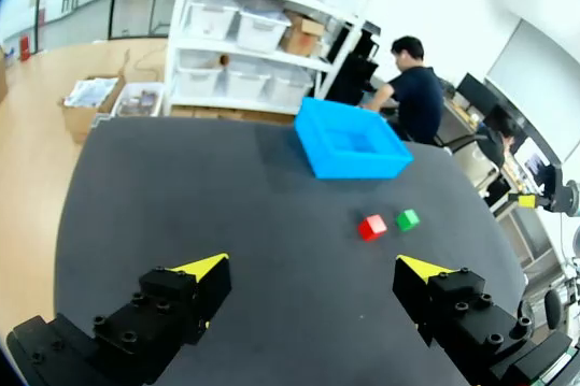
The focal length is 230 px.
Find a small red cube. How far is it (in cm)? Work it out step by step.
Position in the image: (372, 226)
Endpoints: (360, 234), (384, 222)
Span in pixels = √((384 - 360)² + (234 - 222)²) = 27 px
Actual span ≈ 4.4 cm
Distance from the camera = focal length × actual span / span in pixels = 230 × 4.4 / 27 = 37.5 cm
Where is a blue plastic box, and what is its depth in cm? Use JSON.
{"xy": [349, 142], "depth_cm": 53.7}
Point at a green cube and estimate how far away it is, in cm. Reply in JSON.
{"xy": [408, 218], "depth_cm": 39.8}
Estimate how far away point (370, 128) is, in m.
0.576
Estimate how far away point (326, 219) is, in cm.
35.5
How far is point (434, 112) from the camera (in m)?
1.188
